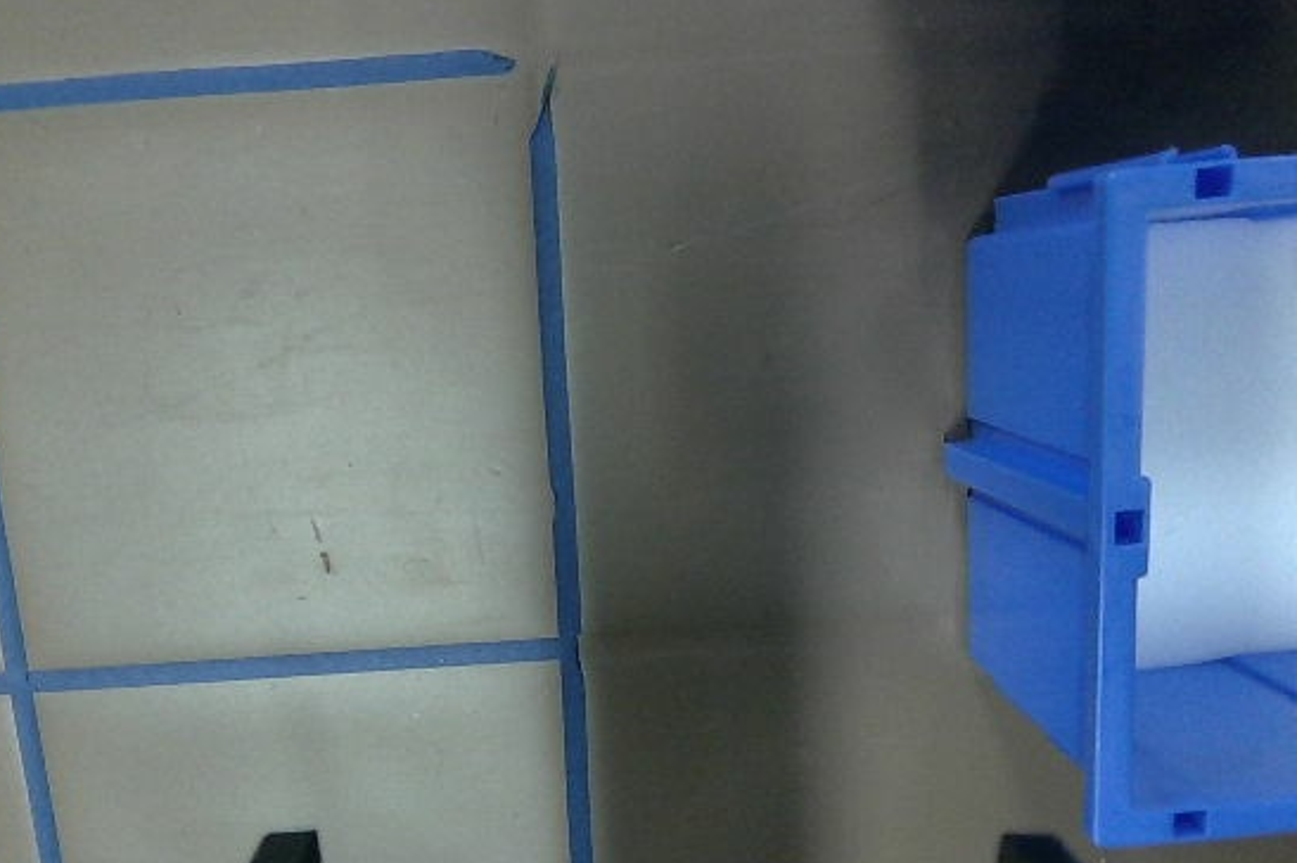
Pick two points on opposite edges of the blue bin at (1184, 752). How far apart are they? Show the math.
Real span ≈ 21.0 cm
Edges: (1121, 164), (1121, 845)
Apparent span = 845 − 164 = 681 px
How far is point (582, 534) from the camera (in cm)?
45.6
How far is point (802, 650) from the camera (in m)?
0.465
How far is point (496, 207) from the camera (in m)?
0.432
